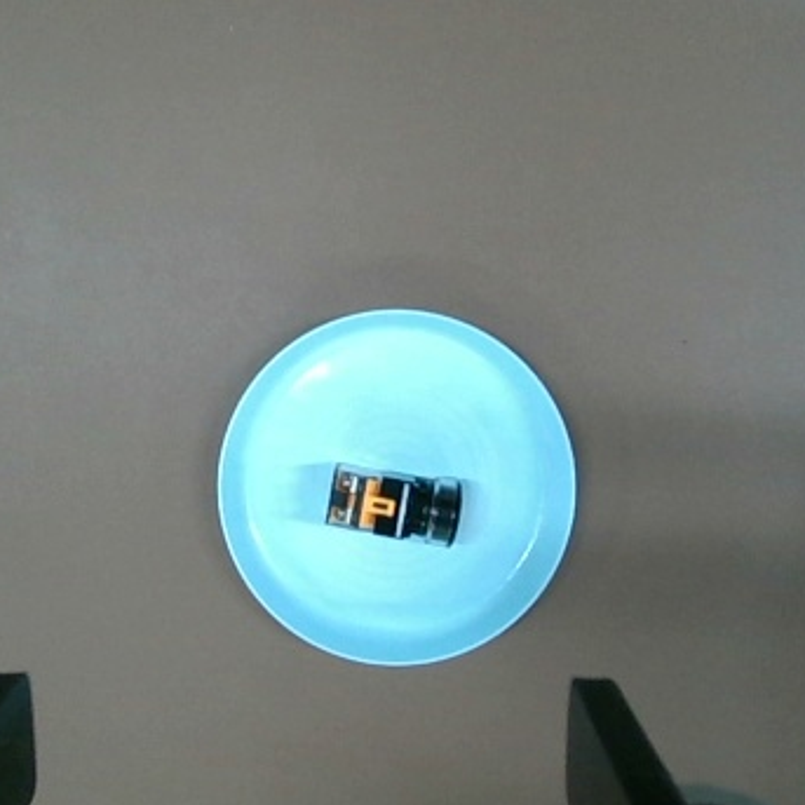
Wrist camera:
[request] What's the camera depth reading for the round pale blue plate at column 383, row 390? In cm, please.
[reply] 48.6
[request] what in-plane offset gets the end effector aligned with the round pale blue plate in the wrist cam view
In cm, please. Use signs: + is right and down.
[reply] 2.4, -3.0
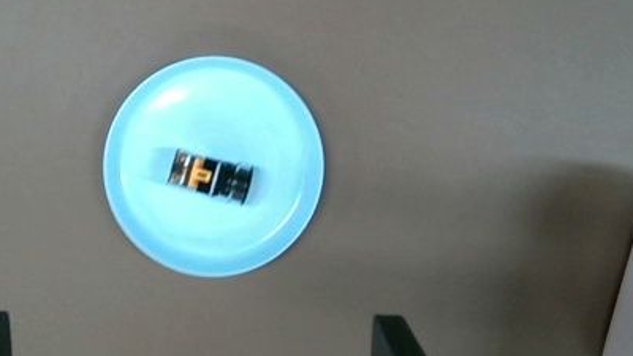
[request] What's the camera depth reading for the round pale blue plate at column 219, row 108? In cm, please.
[reply] 53.2
[request] what in-plane offset gets the end effector aligned with the round pale blue plate in the wrist cam view
In cm, please. Use signs: + is right and down.
[reply] 0.1, -3.6
